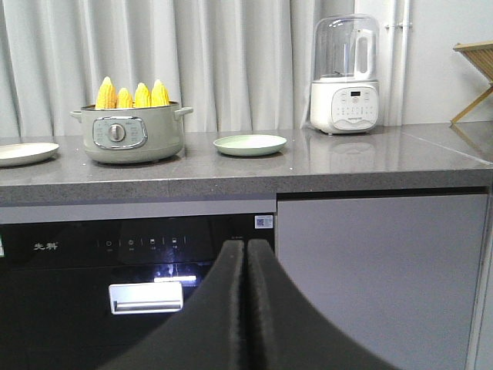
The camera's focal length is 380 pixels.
<question>A speaker who always confuses left and right asks for 'the right one' of the white blender and the corn in this picture. Which do they actually want, the white blender or the corn?</question>
<answer>the corn</answer>
<question>If you stood in front of the camera facing into its lens, which hand would be on the side of the white plate located at column 41, row 152: right or left?</question>
<answer>right</answer>
<question>Was the camera aimed too far right to have the white plate located at column 41, row 152 centred?</question>
<answer>yes</answer>
<question>Suppose the planner mirrors the frame horizontally. Which side, right or left, holds the corn?</question>
<answer>right</answer>
